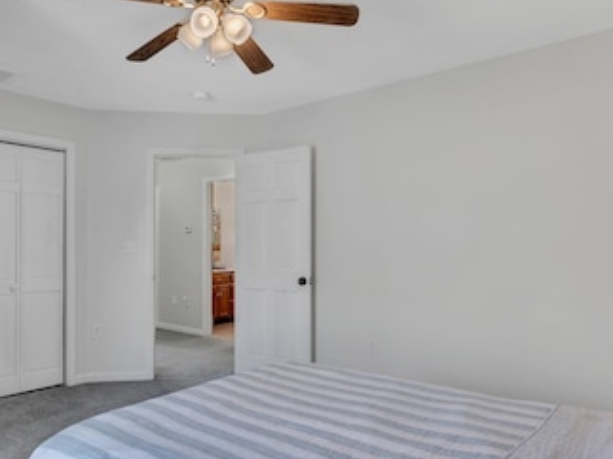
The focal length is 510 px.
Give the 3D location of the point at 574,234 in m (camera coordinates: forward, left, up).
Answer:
(3.30, -1.54, -0.04)

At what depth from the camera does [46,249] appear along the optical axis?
3.96 m

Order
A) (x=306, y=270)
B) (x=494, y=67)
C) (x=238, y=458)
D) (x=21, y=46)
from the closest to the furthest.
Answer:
(x=238, y=458)
(x=21, y=46)
(x=494, y=67)
(x=306, y=270)

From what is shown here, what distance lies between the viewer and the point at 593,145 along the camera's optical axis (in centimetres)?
325

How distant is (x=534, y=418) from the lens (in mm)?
1859

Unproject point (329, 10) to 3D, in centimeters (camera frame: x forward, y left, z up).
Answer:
(212, -7, 88)

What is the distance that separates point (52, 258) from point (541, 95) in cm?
378

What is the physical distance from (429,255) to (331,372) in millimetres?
1676

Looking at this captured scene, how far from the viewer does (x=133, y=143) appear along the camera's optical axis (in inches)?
172

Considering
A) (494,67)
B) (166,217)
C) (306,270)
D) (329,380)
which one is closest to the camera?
(329,380)

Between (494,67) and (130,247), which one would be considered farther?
(130,247)

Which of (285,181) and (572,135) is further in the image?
(285,181)

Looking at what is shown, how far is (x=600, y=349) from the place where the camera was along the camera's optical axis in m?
3.21

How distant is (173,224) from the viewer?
6973 millimetres

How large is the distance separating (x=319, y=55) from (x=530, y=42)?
1251mm

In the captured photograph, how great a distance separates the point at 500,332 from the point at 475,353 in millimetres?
214

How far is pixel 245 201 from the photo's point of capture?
4504 mm

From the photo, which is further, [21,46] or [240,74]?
[240,74]

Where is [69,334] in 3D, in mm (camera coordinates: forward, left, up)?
(4048, 2051, -909)

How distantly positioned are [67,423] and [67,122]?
2.44 m

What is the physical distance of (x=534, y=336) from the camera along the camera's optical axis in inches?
134

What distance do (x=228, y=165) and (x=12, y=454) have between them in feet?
14.9

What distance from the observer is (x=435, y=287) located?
3.75m
